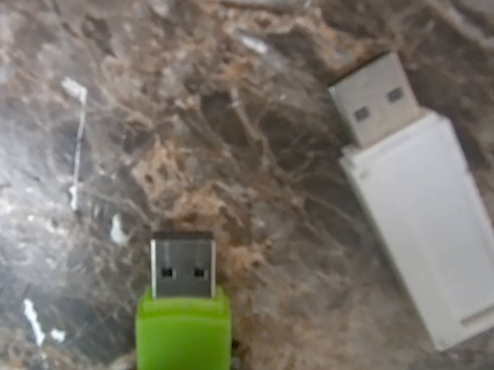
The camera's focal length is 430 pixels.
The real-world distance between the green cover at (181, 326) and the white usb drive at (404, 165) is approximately 4.9 centimeters.
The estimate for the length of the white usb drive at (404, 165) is 5.3 centimeters.
